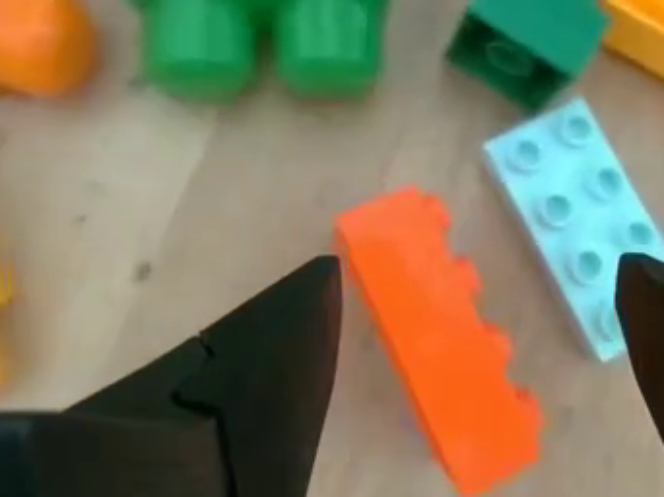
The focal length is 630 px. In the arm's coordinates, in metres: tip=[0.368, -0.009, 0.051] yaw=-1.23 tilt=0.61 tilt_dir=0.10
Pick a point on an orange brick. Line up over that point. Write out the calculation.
Orange brick: pixel (435, 334)
Where the gripper would land: (441, 284)
Error right in the image: about -0.001 m
Error up in the image: about -0.011 m
Image right, in the arm's axes = (cos(yaw), sin(yaw)) = (cos(-1.23), sin(-1.23)) = (0.334, -0.942)
Image up, in the arm's axes = (-sin(yaw), cos(yaw)) = (0.942, 0.334)
Move = error right * image right + error up * image up = -0.001 * (0.334, -0.942) + (-0.011) * (0.942, 0.334) = (-0.011, -0.003) m
Target = tip + move = (0.368, -0.009) + (-0.011, -0.003) = (0.357, -0.012) m
Length of the move = sqrt((-0.011)^2 + (-0.003)^2) = 0.011 m
Lined up before the move (within 0.02 m)? 0.011 < 0.02, so yes
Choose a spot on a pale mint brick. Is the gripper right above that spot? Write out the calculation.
Pale mint brick: pixel (587, 220)
Where the gripper would land: (441, 284)
Error right in the image: about 0.042 m
Error up in the image: about 0.018 m
Image right, in the arm's axes = (cos(yaw), sin(yaw)) = (cos(-1.23), sin(-1.23)) = (0.334, -0.942)
Image up, in the arm's axes = (-sin(yaw), cos(yaw)) = (0.942, 0.334)
Move = error right * image right + error up * image up = 0.042 * (0.334, -0.942) + 0.018 * (0.942, 0.334) = (0.031, -0.034) m
Target = tip + move = (0.368, -0.009) + (0.031, -0.034) = (0.399, -0.043) m
Length of the move = sqrt(0.031^2 + (-0.034)^2) = 0.046 m
Lined up (within 0.02 m)? 0.046 >= 0.02, so no
